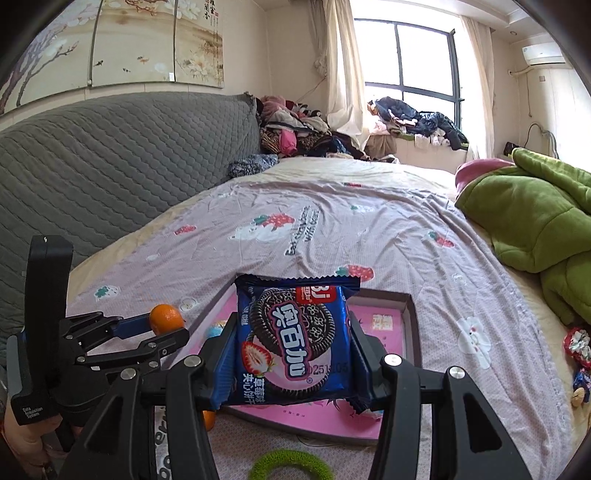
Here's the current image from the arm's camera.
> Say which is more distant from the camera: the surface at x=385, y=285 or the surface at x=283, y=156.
surface at x=283, y=156
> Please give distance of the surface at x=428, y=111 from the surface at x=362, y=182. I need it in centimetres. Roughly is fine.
240
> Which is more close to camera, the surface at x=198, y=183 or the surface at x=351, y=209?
surface at x=351, y=209
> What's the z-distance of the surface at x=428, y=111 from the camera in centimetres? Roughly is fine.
209
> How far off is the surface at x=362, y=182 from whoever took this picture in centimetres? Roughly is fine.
96
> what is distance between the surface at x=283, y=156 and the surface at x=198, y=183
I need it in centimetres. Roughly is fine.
84
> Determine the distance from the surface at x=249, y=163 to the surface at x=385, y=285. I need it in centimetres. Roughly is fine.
116
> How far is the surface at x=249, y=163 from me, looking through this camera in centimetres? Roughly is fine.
127
